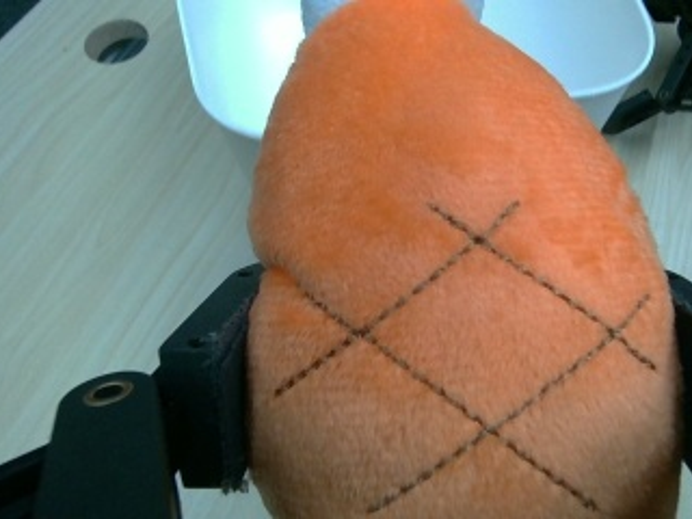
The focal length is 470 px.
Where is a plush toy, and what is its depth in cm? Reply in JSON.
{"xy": [463, 373], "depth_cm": 6.2}
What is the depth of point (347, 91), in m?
0.075
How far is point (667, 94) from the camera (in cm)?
30.7
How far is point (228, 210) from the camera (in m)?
0.316
